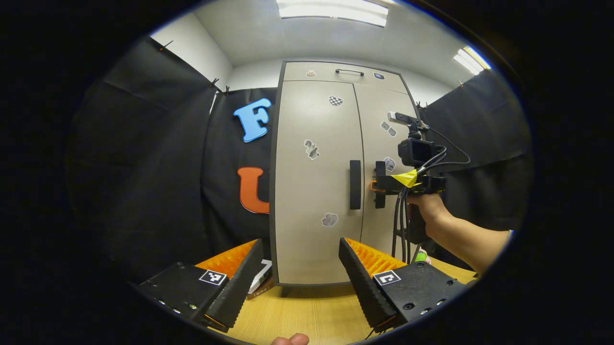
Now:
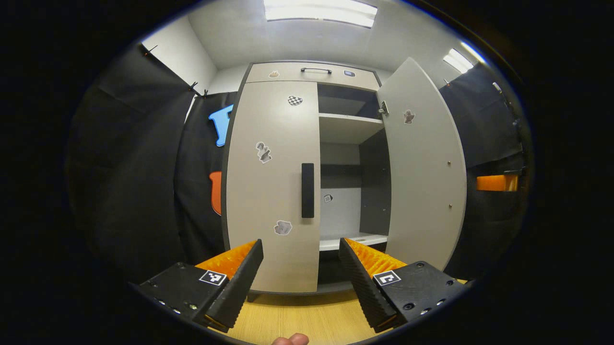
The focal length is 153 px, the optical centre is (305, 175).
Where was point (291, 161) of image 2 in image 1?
[339, 158]
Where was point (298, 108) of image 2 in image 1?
[339, 108]
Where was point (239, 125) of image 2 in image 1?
[284, 123]
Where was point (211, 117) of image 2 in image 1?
[236, 113]
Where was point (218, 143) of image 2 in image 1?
[246, 139]
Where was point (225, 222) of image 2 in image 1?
[273, 216]
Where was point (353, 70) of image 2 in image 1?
[381, 72]
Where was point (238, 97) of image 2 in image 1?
[276, 94]
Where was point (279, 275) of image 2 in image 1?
[318, 267]
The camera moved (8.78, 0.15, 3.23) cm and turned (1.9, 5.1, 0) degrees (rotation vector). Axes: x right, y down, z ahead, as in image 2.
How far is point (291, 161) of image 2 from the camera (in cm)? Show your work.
Match in image 1: (339, 158)
Lens distortion: small
With the camera's turn undone = (339, 158) rotated by (-1.9, -5.1, 0) degrees = (325, 163)
Shift in x = 325 - 291 = 34 px
Pixels from centre = 325 - 305 = 20 px
Depth = (focal length * move right - pixels from centre * move ahead) / shift = (153 * 8.78 - 20 * 3.23) / 34 = (1343.34 - 64.6) / 34 = 1278.74 / 34 = 37.6 cm
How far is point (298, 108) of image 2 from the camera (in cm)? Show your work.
Match in image 1: (339, 108)
Lens distortion: too large to triangulate
Estimated depth ~ 40.1 cm
